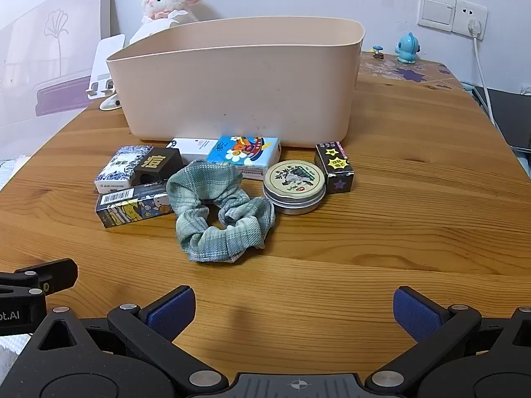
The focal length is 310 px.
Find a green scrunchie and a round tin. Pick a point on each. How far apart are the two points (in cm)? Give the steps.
Green scrunchie: at (222, 208), depth ~ 23.8 cm
Round tin: at (295, 186), depth ~ 25.4 cm
Difference in the image plane ~ 5.9 cm
Depth difference = 25.4 - 23.8 = 1.6 cm
Distance = sqrt(difference in the image plane**2 + depth difference**2) = sqrt(5.9**2 + 1.6**2) = 6.1 cm
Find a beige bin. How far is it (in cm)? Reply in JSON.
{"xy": [239, 80], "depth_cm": 26.6}
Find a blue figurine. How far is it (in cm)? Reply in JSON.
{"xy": [406, 48], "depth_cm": 57.2}
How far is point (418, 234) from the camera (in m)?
0.24
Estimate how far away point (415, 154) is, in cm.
32.8
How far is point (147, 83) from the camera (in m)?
0.28
